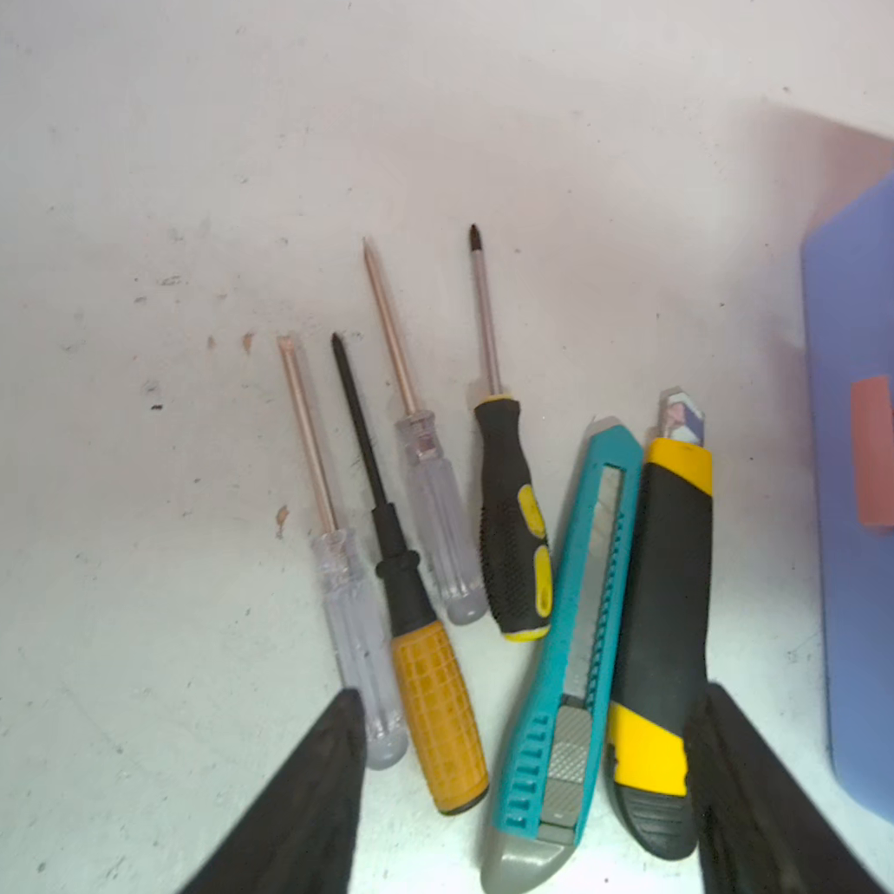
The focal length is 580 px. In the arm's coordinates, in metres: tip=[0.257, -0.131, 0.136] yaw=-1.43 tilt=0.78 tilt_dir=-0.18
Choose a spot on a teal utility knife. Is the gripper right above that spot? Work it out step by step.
Teal utility knife: at (555, 752)
Where the gripper would land: (420, 646)
Offset right in the picture ~ 0.049 m
Offset up in the picture ~ -0.035 m
Picture right, in the arm's axes = (cos(yaw), sin(yaw)) = (cos(-1.43), sin(-1.43)) = (0.140, -0.990)
Picture up, in the arm's axes = (-sin(yaw), cos(yaw)) = (0.990, 0.140)
Move = offset right * picture right + offset up * picture up = 0.049 * (0.140, -0.990) + (-0.035) * (0.990, 0.140) = (-0.028, -0.053) m
New position = tip + move = (0.257, -0.131) + (-0.028, -0.053) = (0.229, -0.184) m
Length of the move = sqrt((-0.028)**2 + (-0.053)**2) = 0.060 m
Lined up (within 0.02 m)? 0.060 >= 0.02, so no
